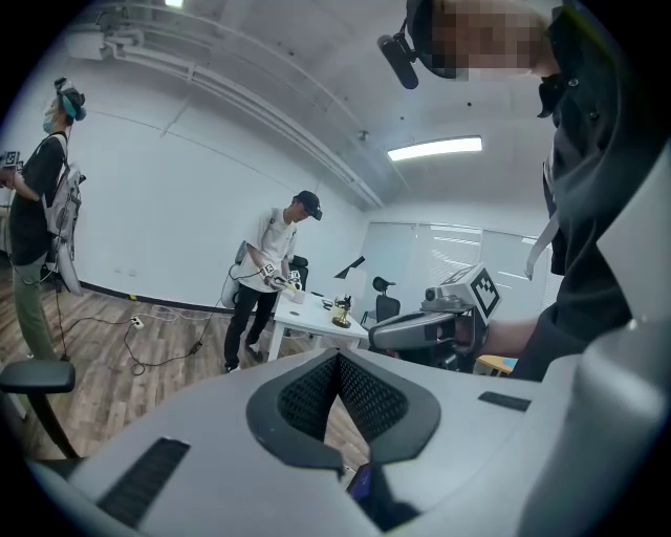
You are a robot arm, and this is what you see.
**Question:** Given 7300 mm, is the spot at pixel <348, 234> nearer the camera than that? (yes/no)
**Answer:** Yes.

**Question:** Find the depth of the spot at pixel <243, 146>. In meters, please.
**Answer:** 1.737 m from the camera.

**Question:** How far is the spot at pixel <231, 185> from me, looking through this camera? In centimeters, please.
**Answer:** The depth is 178.1 cm.

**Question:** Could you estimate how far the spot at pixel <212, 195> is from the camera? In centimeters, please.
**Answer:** The depth is 165.6 cm.

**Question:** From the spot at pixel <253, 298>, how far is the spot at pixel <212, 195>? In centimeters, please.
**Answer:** It's about 164.8 cm.

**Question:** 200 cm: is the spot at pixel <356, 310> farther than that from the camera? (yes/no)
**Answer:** Yes.

